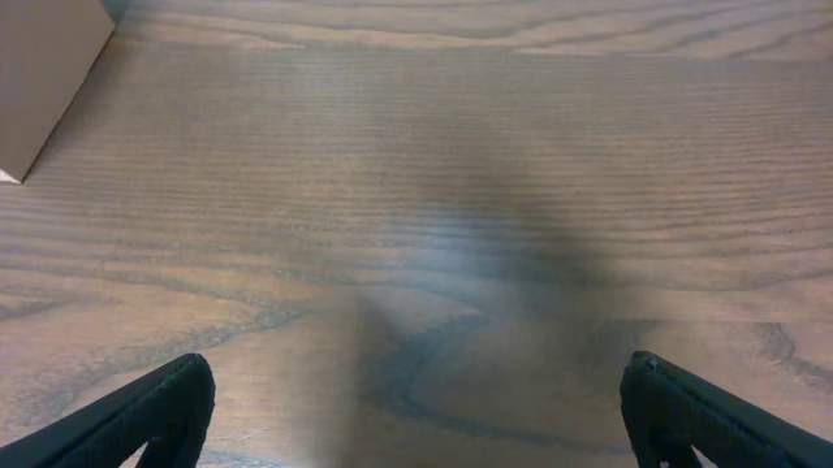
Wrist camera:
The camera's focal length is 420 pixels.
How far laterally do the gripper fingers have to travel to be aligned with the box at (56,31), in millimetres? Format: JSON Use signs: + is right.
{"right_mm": -210}
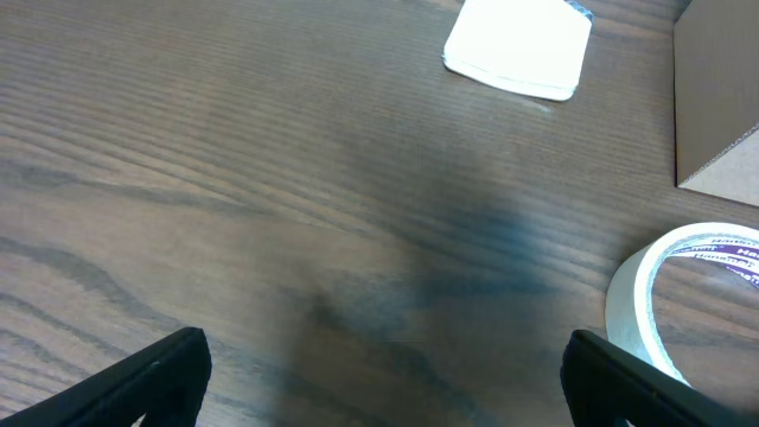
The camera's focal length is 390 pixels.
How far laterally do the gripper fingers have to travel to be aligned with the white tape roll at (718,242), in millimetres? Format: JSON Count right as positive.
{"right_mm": 150}
